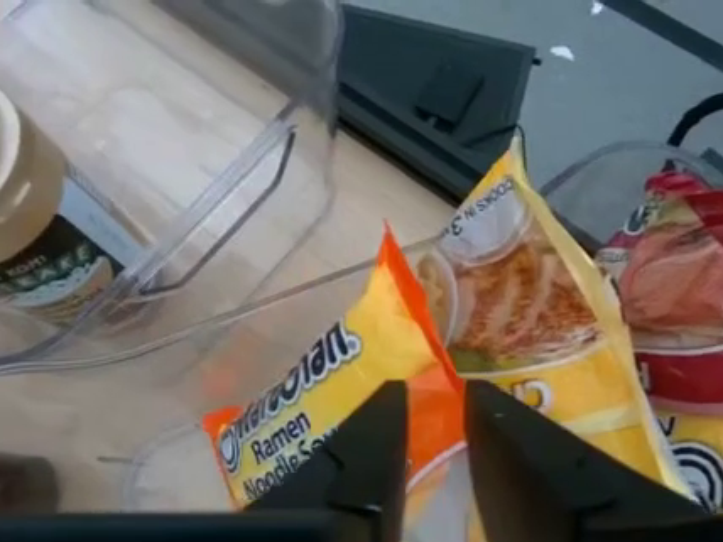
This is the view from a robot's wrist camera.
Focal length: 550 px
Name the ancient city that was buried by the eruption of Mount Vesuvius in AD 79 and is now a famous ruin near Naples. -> The city was Pompeii.
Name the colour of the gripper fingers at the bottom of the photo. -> black
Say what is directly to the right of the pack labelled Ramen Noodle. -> a pack with a food picture
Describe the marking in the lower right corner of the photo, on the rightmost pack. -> black and white concentric rings
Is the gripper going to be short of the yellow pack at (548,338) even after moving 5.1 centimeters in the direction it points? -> no
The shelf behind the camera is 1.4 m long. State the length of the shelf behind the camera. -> 1.4 m
